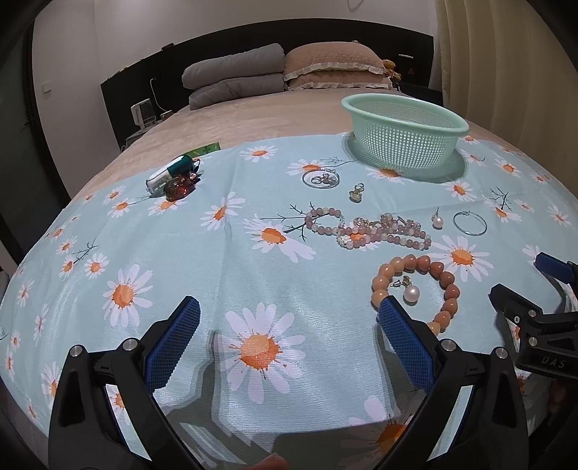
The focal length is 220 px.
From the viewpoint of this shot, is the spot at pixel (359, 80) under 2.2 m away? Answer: Yes
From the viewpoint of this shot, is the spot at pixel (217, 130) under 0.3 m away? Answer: No
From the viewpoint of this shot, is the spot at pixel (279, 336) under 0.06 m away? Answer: No
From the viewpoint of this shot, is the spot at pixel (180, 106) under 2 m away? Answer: Yes
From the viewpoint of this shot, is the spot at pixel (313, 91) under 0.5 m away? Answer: No
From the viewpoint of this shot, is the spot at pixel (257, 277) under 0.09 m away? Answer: No
